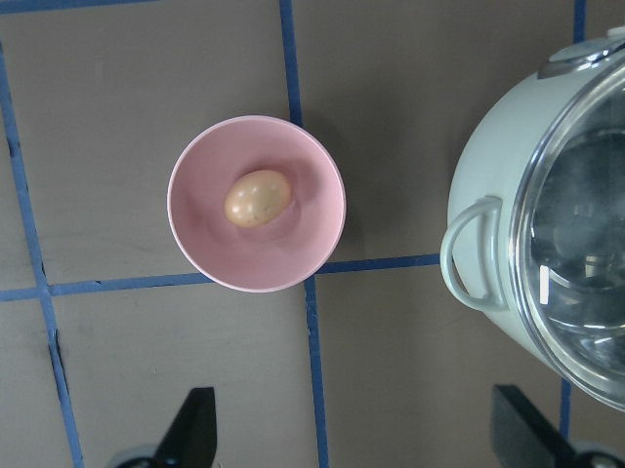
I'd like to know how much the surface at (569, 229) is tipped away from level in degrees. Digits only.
9

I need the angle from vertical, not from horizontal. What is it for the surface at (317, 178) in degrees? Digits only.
34

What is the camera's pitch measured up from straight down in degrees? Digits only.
11

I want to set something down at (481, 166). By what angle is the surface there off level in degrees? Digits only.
86

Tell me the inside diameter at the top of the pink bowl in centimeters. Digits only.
12.7

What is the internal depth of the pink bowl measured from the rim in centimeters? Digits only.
4.8

